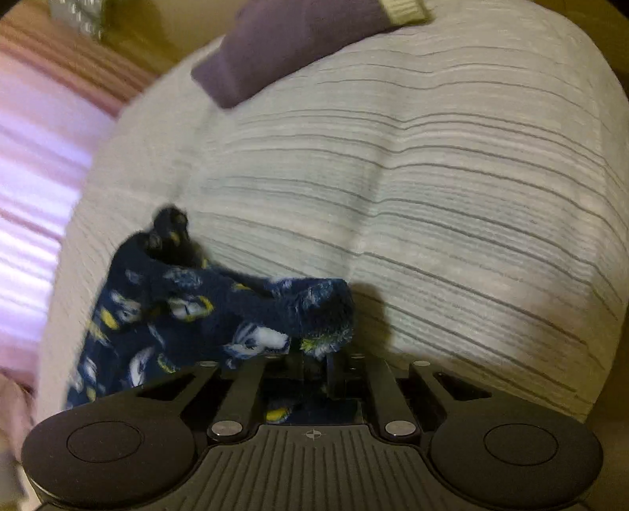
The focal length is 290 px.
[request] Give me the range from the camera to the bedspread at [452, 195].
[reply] Approx. 150 mm
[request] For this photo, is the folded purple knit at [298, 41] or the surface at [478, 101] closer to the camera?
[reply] The surface at [478, 101]
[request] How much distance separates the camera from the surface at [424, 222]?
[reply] Approx. 155 mm
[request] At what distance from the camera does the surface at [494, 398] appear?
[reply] Approx. 61 mm
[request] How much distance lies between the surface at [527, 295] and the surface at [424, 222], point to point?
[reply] Approx. 68 mm
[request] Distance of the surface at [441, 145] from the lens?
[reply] Approx. 163 mm
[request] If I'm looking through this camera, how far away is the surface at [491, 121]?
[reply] Approx. 147 mm
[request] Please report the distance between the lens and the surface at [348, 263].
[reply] Approx. 176 mm
